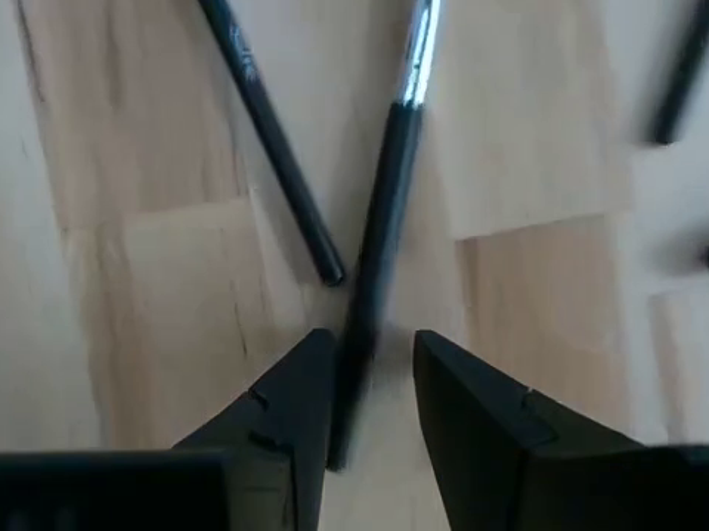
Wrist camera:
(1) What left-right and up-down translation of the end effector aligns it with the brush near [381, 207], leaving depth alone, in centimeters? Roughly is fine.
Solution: The horizontal and vertical correction to target the brush near [381, 207] is 0 cm right and 3 cm up.
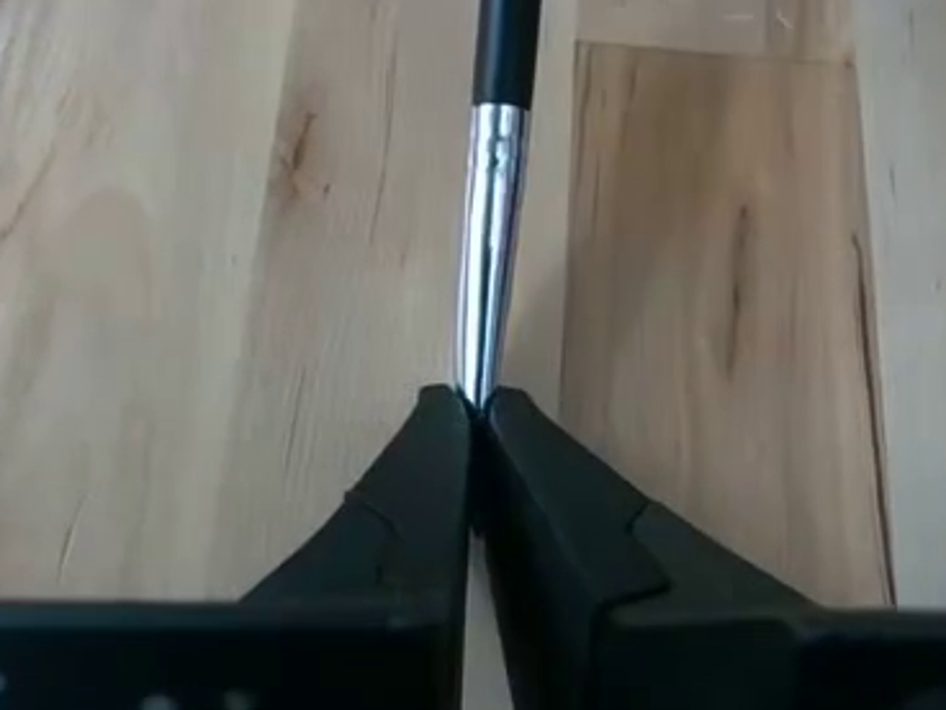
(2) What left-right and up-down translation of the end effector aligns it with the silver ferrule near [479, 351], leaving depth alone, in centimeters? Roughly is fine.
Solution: The horizontal and vertical correction to target the silver ferrule near [479, 351] is 0 cm left and 2 cm up.
